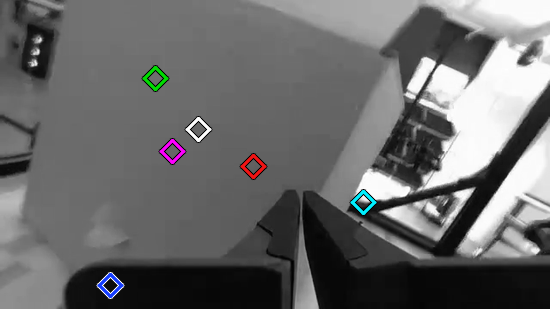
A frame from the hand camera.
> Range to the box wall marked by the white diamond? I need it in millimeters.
169 mm.
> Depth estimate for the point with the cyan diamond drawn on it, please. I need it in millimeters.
815 mm.
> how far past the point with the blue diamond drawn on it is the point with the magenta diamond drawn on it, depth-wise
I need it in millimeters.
146 mm.
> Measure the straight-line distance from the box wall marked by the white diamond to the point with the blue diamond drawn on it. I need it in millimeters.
142 mm.
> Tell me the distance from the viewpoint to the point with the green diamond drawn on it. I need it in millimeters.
179 mm.
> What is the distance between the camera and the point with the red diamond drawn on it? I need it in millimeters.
155 mm.
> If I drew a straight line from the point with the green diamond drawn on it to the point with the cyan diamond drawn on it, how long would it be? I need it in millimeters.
741 mm.
